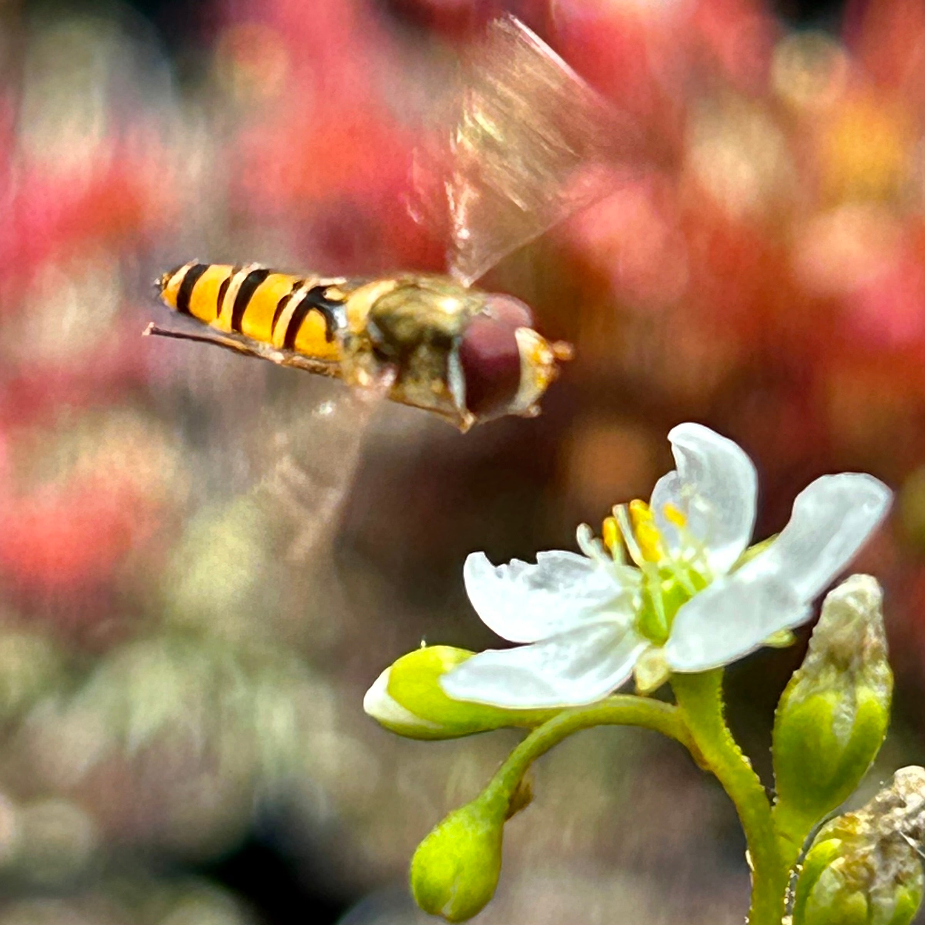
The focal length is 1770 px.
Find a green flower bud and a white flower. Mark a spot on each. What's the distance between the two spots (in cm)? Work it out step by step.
Green flower bud: at (833, 709), depth ≈ 4.0 cm
White flower: at (662, 583), depth ≈ 4.5 cm
Difference in the image plane ≈ 0.4 cm
Depth difference = 4.5 - 4.0 = 0.5 cm
Distance = √(difference in the image plane² + depth difference²) = √(0.4² + 0.5²) = 0.6 cm
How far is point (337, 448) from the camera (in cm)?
5.5
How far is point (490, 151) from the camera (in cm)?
5.5
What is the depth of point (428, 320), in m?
0.054
